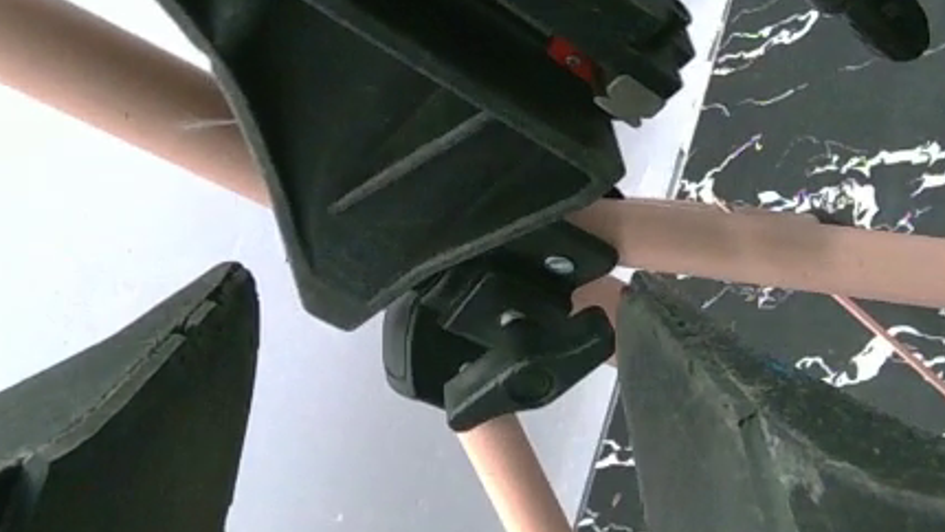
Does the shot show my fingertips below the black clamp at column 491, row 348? Nope.
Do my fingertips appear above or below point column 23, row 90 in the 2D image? Below.
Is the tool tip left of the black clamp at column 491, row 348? Yep
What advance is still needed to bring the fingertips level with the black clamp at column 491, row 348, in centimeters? 1.0 cm.
